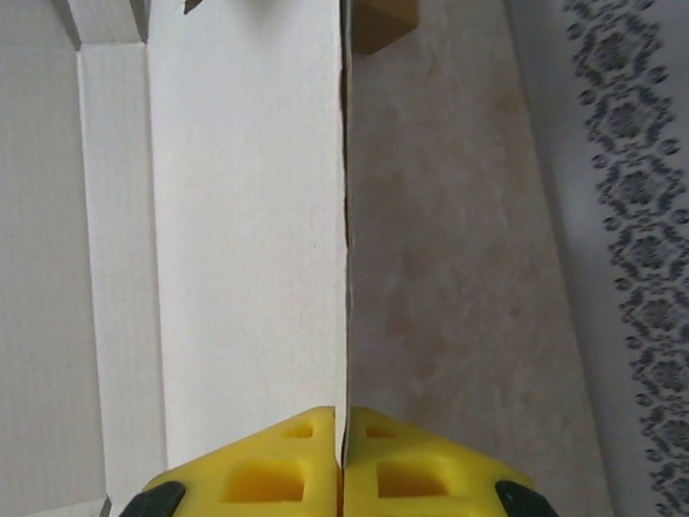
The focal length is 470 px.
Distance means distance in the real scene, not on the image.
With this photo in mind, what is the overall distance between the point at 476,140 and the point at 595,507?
0.393m

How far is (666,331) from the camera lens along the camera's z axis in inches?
17.11

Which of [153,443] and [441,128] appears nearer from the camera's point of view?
[153,443]

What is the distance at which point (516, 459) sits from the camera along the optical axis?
417mm

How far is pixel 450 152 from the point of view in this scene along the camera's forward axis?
1.264 feet

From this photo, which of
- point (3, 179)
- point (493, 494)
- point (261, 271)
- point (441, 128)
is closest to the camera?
point (493, 494)

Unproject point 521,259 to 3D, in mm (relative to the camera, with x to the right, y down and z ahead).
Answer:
(160, 0, 432)

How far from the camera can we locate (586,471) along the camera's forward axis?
0.479m

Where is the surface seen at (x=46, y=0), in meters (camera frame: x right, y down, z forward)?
(-0.108, -0.094, 0.166)

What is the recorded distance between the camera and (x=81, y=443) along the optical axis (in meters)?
0.188

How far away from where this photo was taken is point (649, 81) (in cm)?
39.2

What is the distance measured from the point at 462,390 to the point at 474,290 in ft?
0.267

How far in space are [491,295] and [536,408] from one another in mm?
122

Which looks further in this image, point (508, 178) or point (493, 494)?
point (508, 178)

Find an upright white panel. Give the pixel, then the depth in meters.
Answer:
[244, 201], 0.130 meters

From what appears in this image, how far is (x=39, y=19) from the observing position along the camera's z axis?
16.7cm

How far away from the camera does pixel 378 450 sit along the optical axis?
7.3cm

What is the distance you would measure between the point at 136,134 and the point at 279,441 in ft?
0.485
